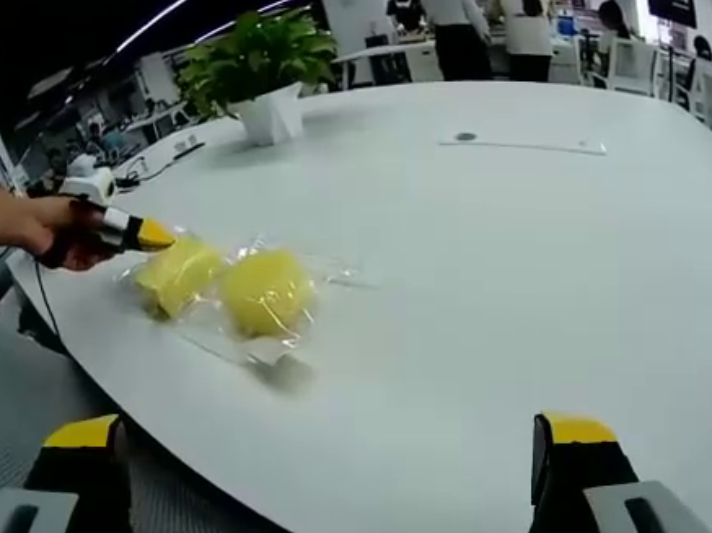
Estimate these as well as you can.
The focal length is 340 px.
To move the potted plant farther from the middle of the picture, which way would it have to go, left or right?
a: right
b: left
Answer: b
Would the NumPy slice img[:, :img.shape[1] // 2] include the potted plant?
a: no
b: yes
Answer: b
